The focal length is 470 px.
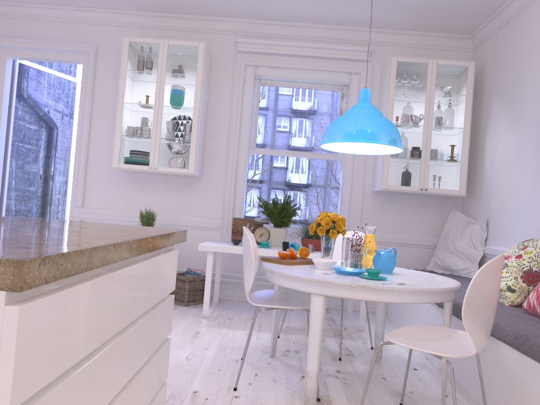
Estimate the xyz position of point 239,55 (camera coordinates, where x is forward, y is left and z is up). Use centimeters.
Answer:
(495, 33, 155)

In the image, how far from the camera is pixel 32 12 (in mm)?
4997

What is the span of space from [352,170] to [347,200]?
32 centimetres

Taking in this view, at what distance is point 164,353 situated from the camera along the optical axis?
1.60m

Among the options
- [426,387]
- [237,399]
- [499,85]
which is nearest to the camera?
[237,399]

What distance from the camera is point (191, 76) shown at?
4561mm

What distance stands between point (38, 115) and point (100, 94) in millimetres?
1109

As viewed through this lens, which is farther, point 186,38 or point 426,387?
point 186,38

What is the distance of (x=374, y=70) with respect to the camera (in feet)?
16.2

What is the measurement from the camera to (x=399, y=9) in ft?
14.4

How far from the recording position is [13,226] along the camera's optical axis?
1.27 metres

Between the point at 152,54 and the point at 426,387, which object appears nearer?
the point at 426,387

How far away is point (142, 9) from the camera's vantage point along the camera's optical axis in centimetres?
487

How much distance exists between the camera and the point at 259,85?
5087 mm

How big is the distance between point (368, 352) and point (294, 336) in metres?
0.58

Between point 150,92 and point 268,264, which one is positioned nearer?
point 268,264

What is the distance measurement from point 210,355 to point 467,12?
3776 millimetres

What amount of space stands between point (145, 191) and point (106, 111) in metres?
0.96

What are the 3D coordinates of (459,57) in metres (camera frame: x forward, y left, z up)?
(4.91, -1.99, 1.52)

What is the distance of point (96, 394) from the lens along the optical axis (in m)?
0.98

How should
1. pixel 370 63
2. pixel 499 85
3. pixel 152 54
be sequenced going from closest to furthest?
pixel 499 85
pixel 152 54
pixel 370 63

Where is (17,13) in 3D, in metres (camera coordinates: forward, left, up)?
(5.00, 2.71, 2.02)

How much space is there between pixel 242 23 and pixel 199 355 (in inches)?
137
